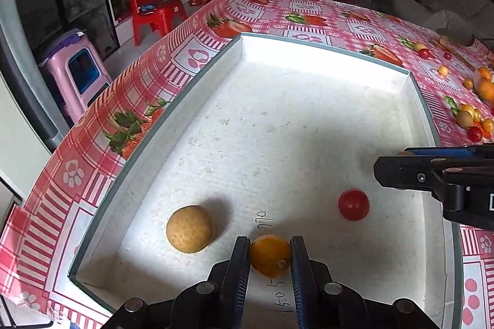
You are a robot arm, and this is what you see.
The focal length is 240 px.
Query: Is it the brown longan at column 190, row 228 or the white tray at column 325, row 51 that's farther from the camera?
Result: The white tray
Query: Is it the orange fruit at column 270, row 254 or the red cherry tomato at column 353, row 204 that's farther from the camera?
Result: The red cherry tomato
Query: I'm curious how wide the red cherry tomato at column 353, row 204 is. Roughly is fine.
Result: About 2 centimetres
